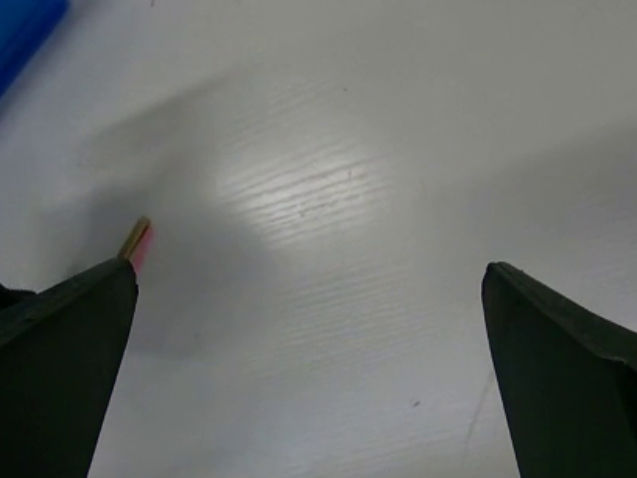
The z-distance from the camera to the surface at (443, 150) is 33.4 cm.
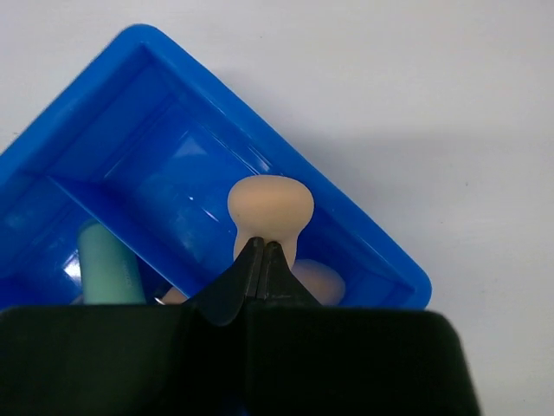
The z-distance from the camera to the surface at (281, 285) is 9.3 cm.
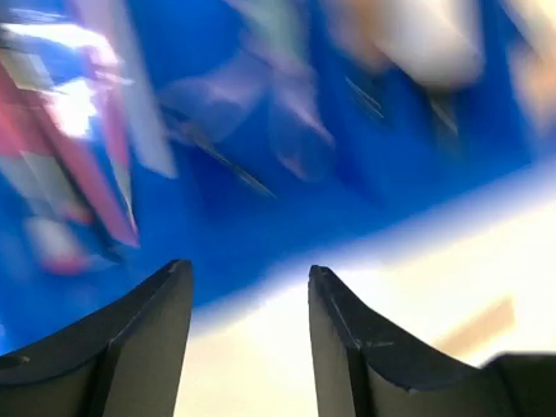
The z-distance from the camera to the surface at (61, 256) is 26.0 cm.
